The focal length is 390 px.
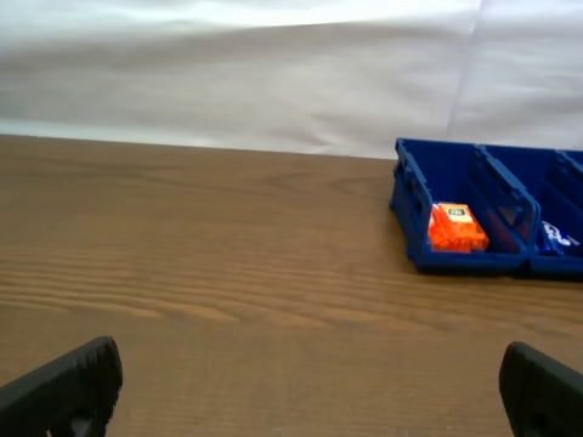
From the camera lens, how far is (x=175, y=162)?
0.55m

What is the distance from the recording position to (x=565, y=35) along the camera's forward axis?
49.1 cm

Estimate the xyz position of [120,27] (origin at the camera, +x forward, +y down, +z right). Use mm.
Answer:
(513, -248, -221)

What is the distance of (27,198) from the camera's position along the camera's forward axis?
453 mm

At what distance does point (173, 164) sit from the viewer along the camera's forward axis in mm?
546

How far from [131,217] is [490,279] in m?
0.38

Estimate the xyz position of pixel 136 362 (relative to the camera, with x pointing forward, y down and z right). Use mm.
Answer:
(279, 102, -109)

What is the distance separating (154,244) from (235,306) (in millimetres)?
120

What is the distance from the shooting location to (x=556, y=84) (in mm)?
523

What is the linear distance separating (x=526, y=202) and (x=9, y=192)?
21.82 inches

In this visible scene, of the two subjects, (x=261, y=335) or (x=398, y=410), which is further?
(x=261, y=335)

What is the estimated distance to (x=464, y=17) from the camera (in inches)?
19.05

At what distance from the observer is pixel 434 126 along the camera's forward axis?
0.56m

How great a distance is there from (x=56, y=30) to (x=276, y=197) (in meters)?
0.37

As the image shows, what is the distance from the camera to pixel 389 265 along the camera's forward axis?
38.6 centimetres

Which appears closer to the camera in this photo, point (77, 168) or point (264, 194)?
point (264, 194)

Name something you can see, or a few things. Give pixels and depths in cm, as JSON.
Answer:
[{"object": "white backdrop", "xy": [226, 73], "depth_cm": 53.5}, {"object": "tray", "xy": [530, 219], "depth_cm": 34.6}]

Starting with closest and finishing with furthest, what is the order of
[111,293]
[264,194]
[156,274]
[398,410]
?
1. [398,410]
2. [111,293]
3. [156,274]
4. [264,194]
